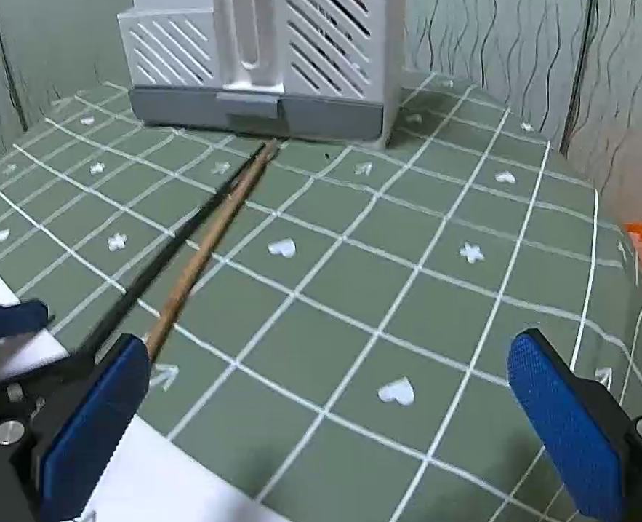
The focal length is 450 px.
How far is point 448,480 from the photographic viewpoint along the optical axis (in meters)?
0.16

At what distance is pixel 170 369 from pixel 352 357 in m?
0.09

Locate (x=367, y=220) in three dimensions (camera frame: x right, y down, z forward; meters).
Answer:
(0.029, -0.025, 0.276)

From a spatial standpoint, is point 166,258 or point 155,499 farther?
point 166,258

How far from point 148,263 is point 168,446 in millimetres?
117

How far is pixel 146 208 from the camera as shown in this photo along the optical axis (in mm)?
292

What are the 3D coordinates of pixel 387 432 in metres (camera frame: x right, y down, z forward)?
(0.027, 0.072, 0.177)

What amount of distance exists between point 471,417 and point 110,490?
0.511 ft

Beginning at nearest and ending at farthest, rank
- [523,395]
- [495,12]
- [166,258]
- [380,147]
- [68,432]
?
[68,432], [523,395], [166,258], [380,147], [495,12]

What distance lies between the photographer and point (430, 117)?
383 mm

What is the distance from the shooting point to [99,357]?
20.5cm

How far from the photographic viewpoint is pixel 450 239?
26.1 centimetres

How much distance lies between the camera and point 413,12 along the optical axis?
65.2 centimetres

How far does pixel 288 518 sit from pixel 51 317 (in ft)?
0.56

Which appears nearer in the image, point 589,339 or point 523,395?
point 523,395

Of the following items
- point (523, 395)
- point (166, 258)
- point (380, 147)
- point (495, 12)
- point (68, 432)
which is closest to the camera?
point (68, 432)

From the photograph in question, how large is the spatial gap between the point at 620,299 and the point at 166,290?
255mm

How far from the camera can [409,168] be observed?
0.32 metres

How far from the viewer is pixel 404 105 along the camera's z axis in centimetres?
40.0

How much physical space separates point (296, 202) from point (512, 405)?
18.3 centimetres

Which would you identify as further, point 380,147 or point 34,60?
point 34,60

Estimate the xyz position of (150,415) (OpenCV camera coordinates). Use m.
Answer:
(-0.076, 0.071, 0.184)

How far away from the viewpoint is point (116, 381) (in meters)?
0.09
